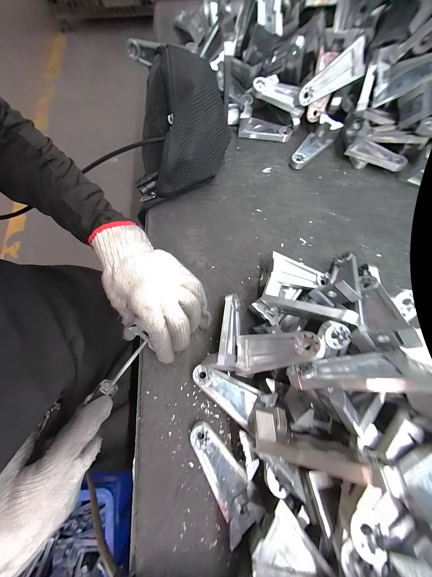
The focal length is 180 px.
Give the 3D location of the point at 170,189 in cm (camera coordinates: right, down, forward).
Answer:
(-7.1, -15.5, 28.6)

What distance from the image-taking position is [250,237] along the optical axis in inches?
11.56

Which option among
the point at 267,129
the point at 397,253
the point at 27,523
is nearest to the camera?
the point at 27,523

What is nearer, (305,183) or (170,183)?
(170,183)

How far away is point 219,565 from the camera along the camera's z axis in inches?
7.45

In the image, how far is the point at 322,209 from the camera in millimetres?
307

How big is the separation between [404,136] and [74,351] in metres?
0.615

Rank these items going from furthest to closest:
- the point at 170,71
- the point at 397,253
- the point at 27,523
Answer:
the point at 397,253 > the point at 170,71 > the point at 27,523

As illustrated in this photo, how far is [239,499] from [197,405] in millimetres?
99

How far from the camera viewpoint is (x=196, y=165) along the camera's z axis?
28.1 centimetres

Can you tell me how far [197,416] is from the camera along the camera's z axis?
0.226 m

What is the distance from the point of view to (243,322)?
0.851 ft

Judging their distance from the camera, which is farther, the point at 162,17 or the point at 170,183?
the point at 162,17

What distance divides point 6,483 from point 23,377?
0.361 ft

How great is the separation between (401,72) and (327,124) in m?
0.110

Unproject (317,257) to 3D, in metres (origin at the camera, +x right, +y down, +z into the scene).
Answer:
(0.157, -0.048, 0.283)

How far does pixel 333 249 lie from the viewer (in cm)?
28.7

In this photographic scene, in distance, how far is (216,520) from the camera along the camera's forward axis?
0.201 m

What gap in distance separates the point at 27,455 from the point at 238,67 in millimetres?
657

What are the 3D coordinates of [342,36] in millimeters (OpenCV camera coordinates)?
(180, -358, 261)

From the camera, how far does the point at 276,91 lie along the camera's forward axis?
1.080ft

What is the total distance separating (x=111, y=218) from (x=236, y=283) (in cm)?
18.0
